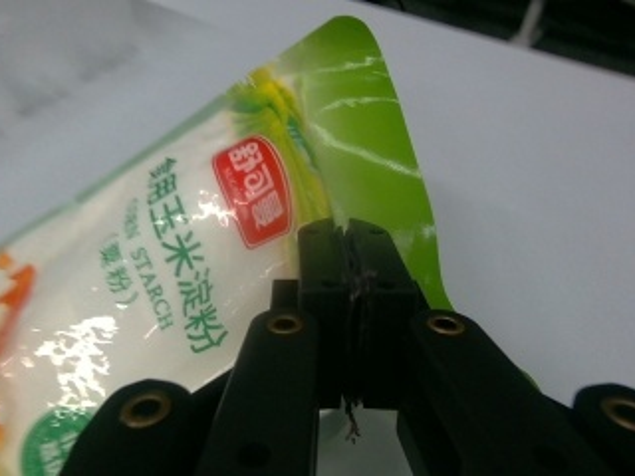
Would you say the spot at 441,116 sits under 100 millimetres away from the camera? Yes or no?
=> No.
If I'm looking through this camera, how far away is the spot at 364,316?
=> Estimated at 80 millimetres.
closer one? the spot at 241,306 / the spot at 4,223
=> The spot at 241,306 sits closer.
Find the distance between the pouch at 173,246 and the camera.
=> Approximately 136 millimetres.
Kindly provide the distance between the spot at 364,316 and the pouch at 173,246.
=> 79 millimetres or so.
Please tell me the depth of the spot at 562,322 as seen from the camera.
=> Its depth is about 188 millimetres.
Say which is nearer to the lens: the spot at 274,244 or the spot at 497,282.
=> It's the spot at 274,244.
